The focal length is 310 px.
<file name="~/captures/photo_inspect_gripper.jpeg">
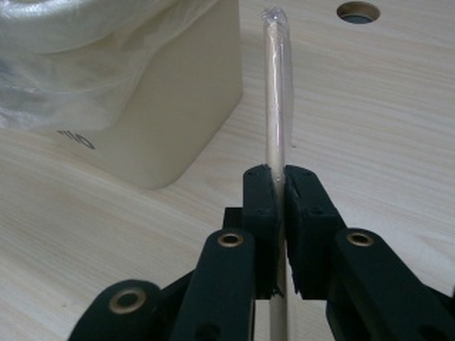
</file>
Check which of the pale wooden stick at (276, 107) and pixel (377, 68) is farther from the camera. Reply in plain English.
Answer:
Of the pale wooden stick at (276, 107) and pixel (377, 68), the more remote from the camera is pixel (377, 68).
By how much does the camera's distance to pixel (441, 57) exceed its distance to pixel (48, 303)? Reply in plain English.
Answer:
The difference in camera distance, pixel (441, 57) minus pixel (48, 303), is 8.3 centimeters.
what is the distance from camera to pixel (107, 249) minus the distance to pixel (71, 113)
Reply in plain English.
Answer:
Subtracting the depth of pixel (71, 113) from that of pixel (107, 249) gives 6.4 centimeters.
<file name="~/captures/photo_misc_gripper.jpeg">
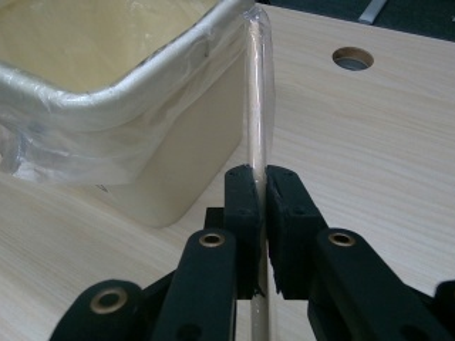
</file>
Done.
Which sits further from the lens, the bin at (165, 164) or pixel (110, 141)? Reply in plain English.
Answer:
Of pixel (110, 141) and the bin at (165, 164), the one with the larger depth is the bin at (165, 164).
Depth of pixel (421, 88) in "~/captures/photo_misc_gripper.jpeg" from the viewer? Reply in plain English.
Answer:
Along the camera's viewing axis, pixel (421, 88) in "~/captures/photo_misc_gripper.jpeg" is 34.0 centimeters out.
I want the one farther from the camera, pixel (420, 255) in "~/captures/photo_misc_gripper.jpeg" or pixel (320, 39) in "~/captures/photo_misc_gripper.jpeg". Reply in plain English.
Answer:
Depth comparison of pixel (420, 255) in "~/captures/photo_misc_gripper.jpeg" and pixel (320, 39) in "~/captures/photo_misc_gripper.jpeg": the farther is pixel (320, 39) in "~/captures/photo_misc_gripper.jpeg".
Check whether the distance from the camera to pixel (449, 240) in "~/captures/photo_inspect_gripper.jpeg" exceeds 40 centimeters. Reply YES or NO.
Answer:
NO.
